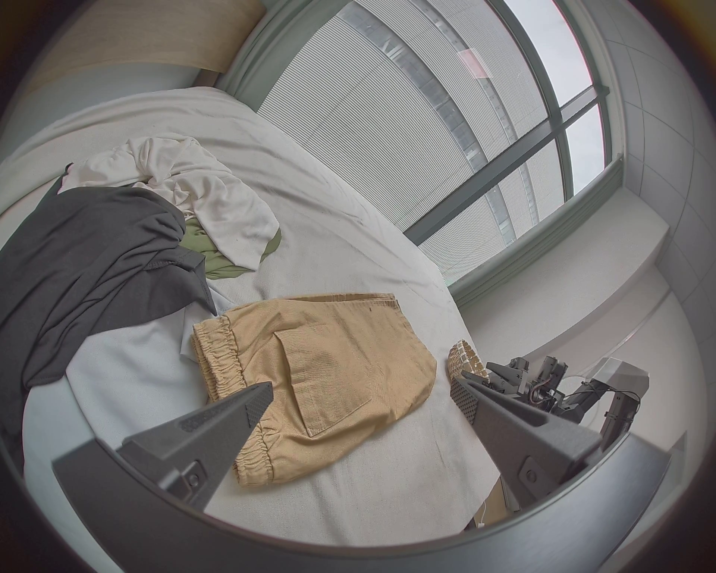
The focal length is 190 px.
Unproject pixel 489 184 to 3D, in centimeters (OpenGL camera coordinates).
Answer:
(92.2, 71.2, -109.1)

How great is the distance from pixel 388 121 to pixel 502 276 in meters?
1.672

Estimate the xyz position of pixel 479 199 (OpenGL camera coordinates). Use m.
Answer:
(0.902, 0.648, -1.206)

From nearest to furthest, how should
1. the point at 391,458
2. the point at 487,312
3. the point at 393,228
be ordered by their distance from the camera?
the point at 391,458
the point at 393,228
the point at 487,312

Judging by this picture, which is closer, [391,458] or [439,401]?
[391,458]

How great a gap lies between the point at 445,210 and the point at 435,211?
7.7 centimetres

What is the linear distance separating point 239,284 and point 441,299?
100.3 centimetres

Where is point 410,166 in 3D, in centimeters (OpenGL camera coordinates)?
(34.5, 78.6, -111.3)

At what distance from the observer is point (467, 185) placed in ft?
3.885

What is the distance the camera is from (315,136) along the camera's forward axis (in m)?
0.916

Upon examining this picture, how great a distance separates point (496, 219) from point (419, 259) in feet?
2.802

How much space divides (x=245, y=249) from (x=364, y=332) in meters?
0.250

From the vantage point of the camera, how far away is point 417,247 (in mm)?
1417

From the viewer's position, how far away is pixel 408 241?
4.218 feet

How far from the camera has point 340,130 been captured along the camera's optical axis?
91.6cm

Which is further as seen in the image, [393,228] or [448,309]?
[393,228]

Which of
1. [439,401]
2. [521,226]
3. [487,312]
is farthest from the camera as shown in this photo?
[487,312]

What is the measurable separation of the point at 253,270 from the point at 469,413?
0.302 m

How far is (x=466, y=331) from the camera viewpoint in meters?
1.100

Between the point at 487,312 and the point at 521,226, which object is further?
the point at 487,312

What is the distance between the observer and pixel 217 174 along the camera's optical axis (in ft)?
0.768

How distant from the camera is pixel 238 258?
0.250m

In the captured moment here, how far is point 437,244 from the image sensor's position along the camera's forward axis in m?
1.488
